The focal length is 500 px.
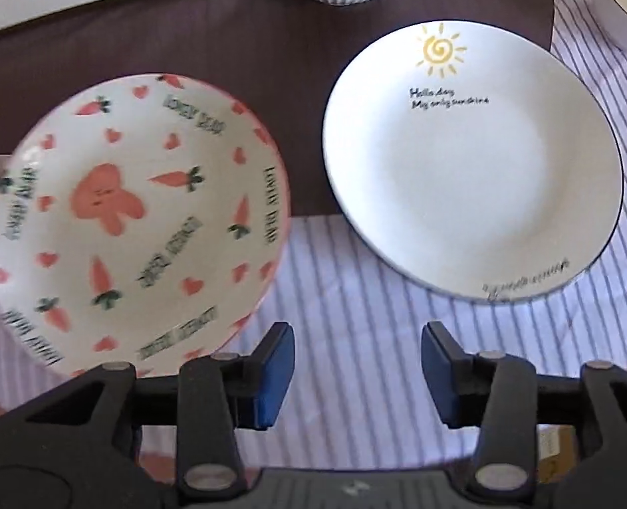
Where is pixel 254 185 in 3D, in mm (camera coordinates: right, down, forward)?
(-35, -41, 296)

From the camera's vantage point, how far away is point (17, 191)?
0.291 meters

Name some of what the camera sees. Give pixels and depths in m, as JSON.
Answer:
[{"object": "carrot-and-bear plate", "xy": [135, 220], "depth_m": 0.303}, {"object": "white sun plate", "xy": [471, 157], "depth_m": 0.316}]

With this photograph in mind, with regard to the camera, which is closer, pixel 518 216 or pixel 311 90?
pixel 518 216

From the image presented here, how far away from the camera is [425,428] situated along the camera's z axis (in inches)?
10.83

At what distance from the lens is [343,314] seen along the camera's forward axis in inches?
11.54

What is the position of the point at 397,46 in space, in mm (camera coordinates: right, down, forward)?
(55, -140, 316)

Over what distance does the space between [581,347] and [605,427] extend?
0.253 meters

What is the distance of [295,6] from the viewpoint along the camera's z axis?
35.6 centimetres

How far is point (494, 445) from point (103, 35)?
39.7 centimetres

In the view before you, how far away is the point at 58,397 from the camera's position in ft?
0.279

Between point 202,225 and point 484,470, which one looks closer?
point 484,470

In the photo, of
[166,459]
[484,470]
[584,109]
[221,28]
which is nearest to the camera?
[484,470]

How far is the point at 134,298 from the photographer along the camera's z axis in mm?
290

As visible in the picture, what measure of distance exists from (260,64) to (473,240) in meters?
0.191

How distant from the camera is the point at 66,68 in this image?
339 millimetres

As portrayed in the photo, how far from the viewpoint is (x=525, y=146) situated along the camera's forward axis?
1.040 feet

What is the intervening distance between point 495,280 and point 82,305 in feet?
0.824
